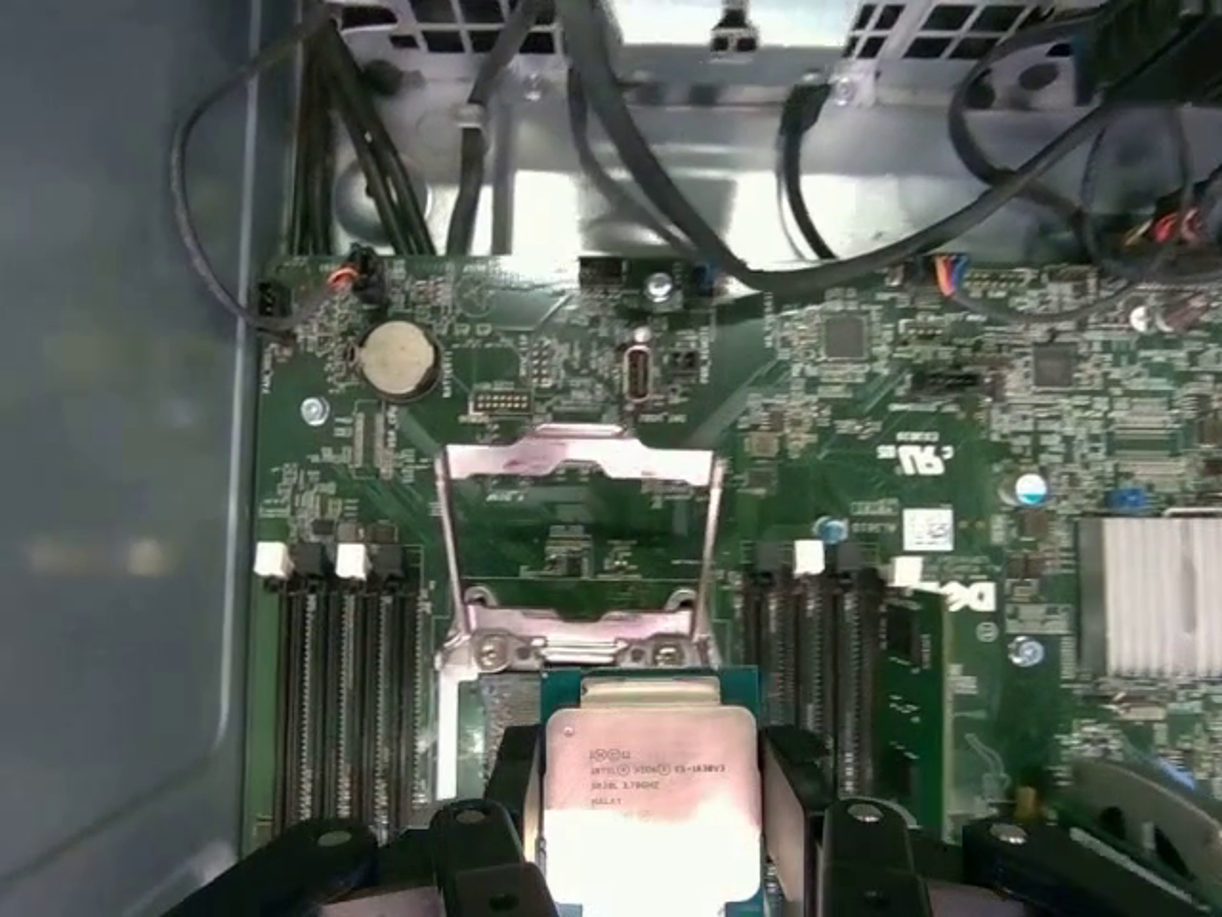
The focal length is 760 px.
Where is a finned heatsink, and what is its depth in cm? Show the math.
Pixel: (1146, 593)
Opposite edges: (1149, 518), (1149, 677)
Size in the image = 677 − 518 = 159 px
True size ≈ 4.1 cm
Distance = focal length × true size / size in the image = 760 × 4.1 / 159 = 19.6 cm
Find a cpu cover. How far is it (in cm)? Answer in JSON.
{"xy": [581, 459], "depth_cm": 20.6}
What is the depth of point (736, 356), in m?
0.209
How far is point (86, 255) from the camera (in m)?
0.144
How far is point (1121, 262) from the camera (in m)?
0.201
